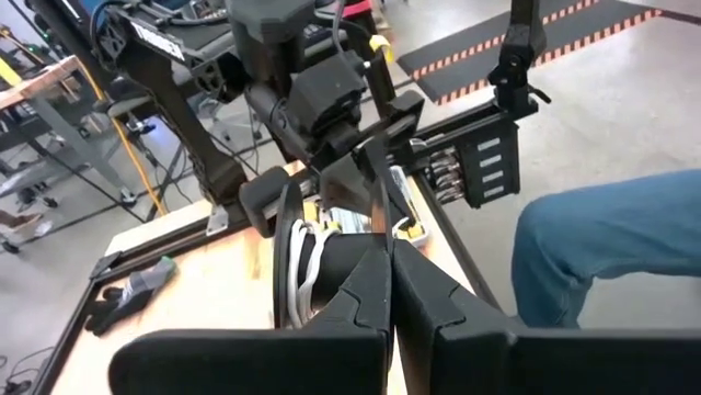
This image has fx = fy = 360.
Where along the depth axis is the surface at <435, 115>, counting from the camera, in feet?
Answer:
7.0
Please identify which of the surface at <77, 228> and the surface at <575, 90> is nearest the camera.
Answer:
surface at <575, 90>
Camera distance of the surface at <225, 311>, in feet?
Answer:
2.0
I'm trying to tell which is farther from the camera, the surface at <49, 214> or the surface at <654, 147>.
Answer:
surface at <49, 214>
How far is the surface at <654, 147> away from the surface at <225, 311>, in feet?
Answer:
5.8
